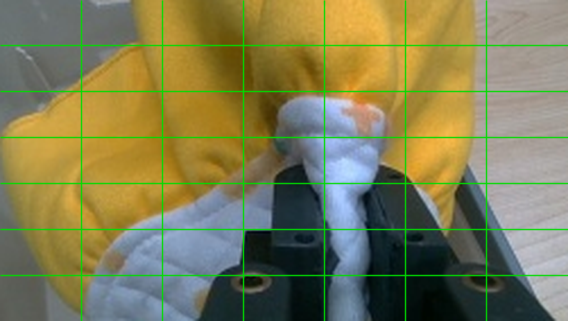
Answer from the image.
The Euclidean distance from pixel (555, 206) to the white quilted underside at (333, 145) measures 25cm.
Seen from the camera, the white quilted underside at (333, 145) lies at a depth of 9cm.
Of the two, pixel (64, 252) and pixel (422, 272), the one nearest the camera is pixel (422, 272).
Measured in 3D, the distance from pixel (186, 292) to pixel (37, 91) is 22cm.
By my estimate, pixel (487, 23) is 36cm from the camera.
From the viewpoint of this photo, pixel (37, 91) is 29cm away.
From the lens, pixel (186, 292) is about 12cm away.
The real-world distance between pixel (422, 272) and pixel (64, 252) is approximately 11cm.
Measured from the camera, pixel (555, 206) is 28cm away.
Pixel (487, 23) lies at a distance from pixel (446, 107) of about 28cm.
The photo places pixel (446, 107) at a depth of 12cm.
